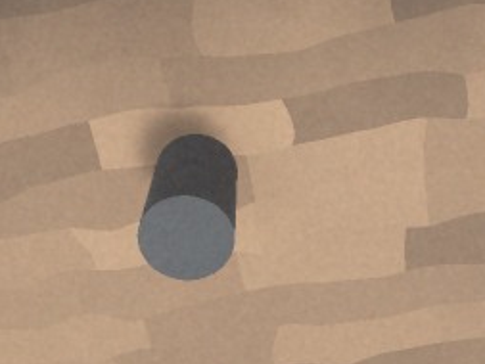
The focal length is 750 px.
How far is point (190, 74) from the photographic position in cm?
24.4

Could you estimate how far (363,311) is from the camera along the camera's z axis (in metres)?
0.28

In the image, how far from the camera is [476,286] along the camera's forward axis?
277 millimetres

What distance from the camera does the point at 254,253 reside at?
27.2 cm

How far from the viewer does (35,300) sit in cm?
28.1

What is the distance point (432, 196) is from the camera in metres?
0.26

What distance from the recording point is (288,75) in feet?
0.80

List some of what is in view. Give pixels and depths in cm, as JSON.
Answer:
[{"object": "cylinder", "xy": [190, 209], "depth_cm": 21.2}]
